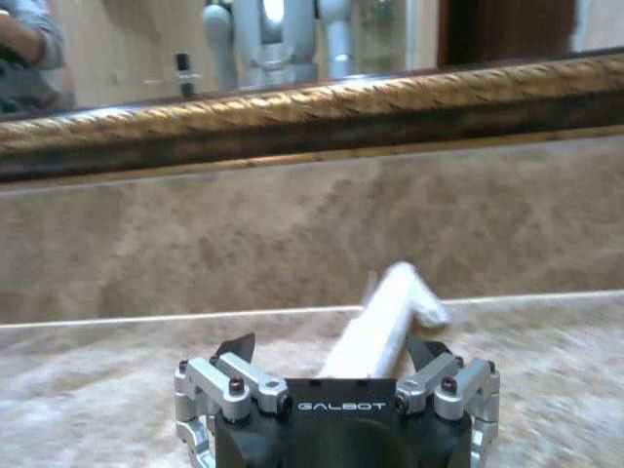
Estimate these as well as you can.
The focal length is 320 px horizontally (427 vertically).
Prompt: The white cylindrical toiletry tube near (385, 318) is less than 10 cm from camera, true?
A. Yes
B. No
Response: B.

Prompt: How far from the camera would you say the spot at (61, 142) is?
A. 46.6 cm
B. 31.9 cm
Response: B.

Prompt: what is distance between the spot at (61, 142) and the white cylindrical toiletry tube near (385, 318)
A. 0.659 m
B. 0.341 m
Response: B.

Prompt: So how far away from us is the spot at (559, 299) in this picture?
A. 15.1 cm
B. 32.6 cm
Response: B.

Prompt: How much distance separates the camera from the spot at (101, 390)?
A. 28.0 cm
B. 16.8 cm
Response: A.

